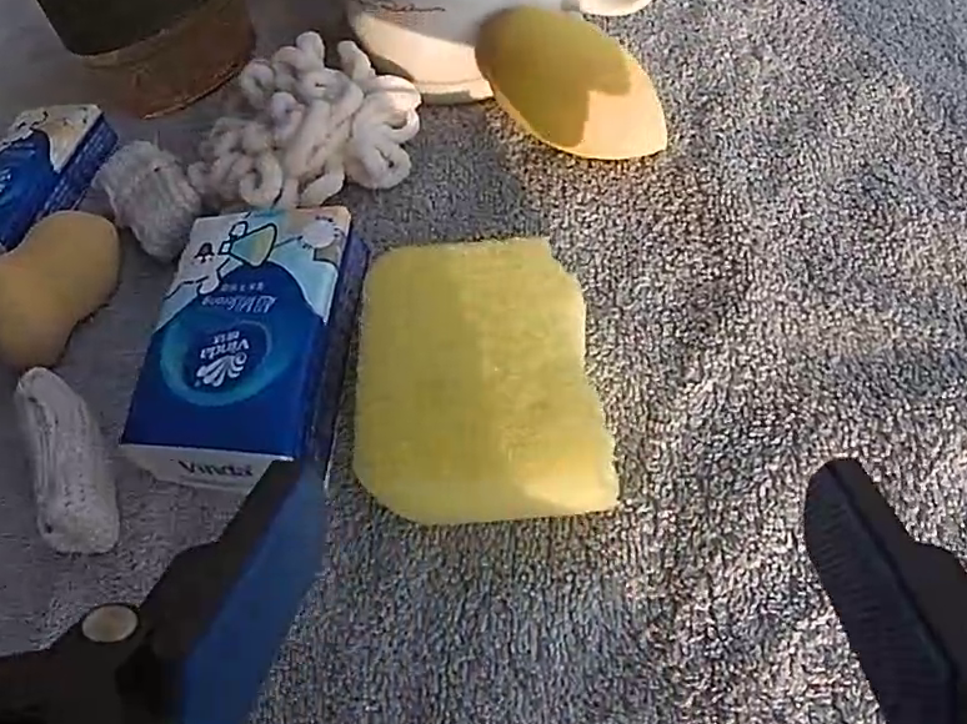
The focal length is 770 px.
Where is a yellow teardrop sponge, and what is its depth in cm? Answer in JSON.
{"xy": [572, 83], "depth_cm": 21.9}
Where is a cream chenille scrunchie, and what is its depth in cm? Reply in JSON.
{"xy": [309, 134], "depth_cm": 21.5}
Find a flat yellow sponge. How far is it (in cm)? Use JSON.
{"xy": [479, 377], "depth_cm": 16.7}
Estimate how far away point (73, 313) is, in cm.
20.8
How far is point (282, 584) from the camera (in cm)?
9.2
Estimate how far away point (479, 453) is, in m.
0.156
